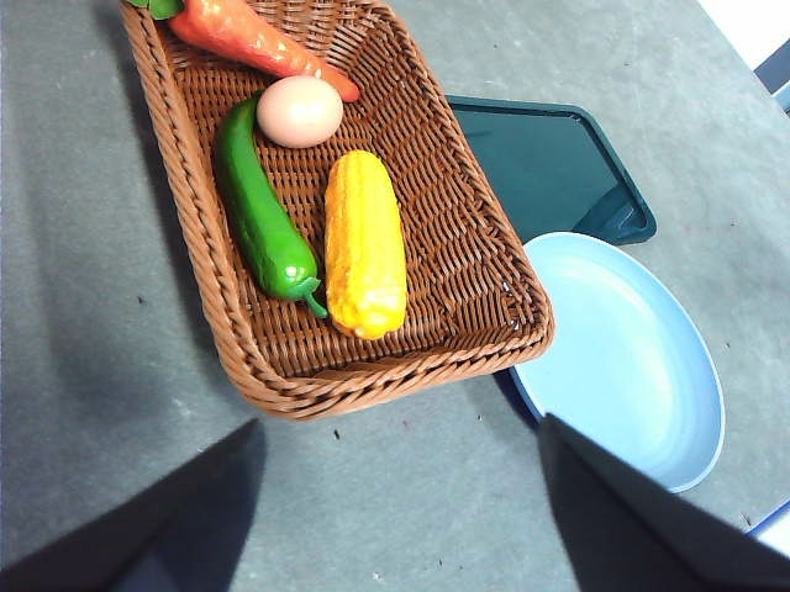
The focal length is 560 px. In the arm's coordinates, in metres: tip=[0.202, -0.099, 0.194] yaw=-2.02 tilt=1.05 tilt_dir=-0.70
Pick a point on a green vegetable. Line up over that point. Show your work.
Green vegetable: at (280, 259)
Going straight down, the gripper lands at: (250, 581)
Gap right in the image ≈ -0.018 m (as if seen from straight overhead; perspective puts the point's pixel right of the landing spot)
Gap up in the image ≈ 0.143 m
Image right, in the arm's axes = (cos(yaw), sin(yaw)) = (cos(-2.02), sin(-2.02)) = (-0.434, -0.901)
Image up, in the arm's axes = (-sin(yaw), cos(yaw)) = (0.901, -0.434)
Move = gap right * image right + gap up * image up = -0.018 * (-0.434, -0.901) + 0.143 * (0.901, -0.434) = (0.137, -0.046) m
Goal = tip + move = (0.202, -0.099) + (0.137, -0.046) = (0.339, -0.145) m
Length of the move = sqrt(0.137^2 + (-0.046)^2) = 0.145 m
Already lined up (within 0.02 m)? 0.145 >= 0.02, so no
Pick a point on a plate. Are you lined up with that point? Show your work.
Plate: at (626, 373)
Going straight down, the gripper lands at: (250, 581)
Gap right in the image ≈ 0.259 m
Gap up in the image ≈ 0.161 m
Image right, in the arm's axes = (cos(yaw), sin(yaw)) = (cos(-2.02), sin(-2.02)) = (-0.434, -0.901)
Image up, in the arm's axes = (-sin(yaw), cos(yaw)) = (0.901, -0.434)
Move = gap right * image right + gap up * image up = 0.259 * (-0.434, -0.901) + 0.161 * (0.901, -0.434) = (0.033, -0.303) m
Goal = tip + move = (0.202, -0.099) + (0.033, -0.303) = (0.235, -0.402) m
Length of the move = sqrt(0.033^2 + (-0.303)^2) = 0.305 m
Lined up (within 0.02 m)? 0.305 >= 0.02, so no
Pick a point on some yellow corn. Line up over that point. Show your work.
Yellow corn: at (365, 258)
Going straight down, the gripper lands at: (250, 581)
Gap right in the image ≈ 0.024 m
Gap up in the image ≈ 0.148 m
Image right, in the arm's axes = (cos(yaw), sin(yaw)) = (cos(-2.02), sin(-2.02)) = (-0.434, -0.901)
Image up, in the arm's axes = (-sin(yaw), cos(yaw)) = (0.901, -0.434)
Move = gap right * image right + gap up * image up = 0.024 * (-0.434, -0.901) + 0.148 * (0.901, -0.434) = (0.123, -0.086) m
Goal = tip + move = (0.202, -0.099) + (0.123, -0.086) = (0.325, -0.185) m
Length of the move = sqrt(0.123^2 + (-0.086)^2) = 0.150 m
Already lined up (within 0.02 m)? 0.150 >= 0.02, so no
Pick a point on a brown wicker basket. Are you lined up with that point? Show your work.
Brown wicker basket: at (478, 315)
Going straight down, the gripper lands at: (250, 581)
Gap right in the image ≈ 0.111 m
Gap up in the image ≈ 0.154 m
Image right, in the arm's axes = (cos(yaw), sin(yaw)) = (cos(-2.02), sin(-2.02)) = (-0.434, -0.901)
Image up, in the arm's axes = (-sin(yaw), cos(yaw)) = (0.901, -0.434)
Move = gap right * image right + gap up * image up = 0.111 * (-0.434, -0.901) + 0.154 * (0.901, -0.434) = (0.091, -0.167) m
Goal = tip + move = (0.202, -0.099) + (0.091, -0.167) = (0.293, -0.266) m
Length of the move = sqrt(0.091^2 + (-0.167)^2) = 0.190 m
Lined up (within 0.02 m)? 0.190 >= 0.02, so no
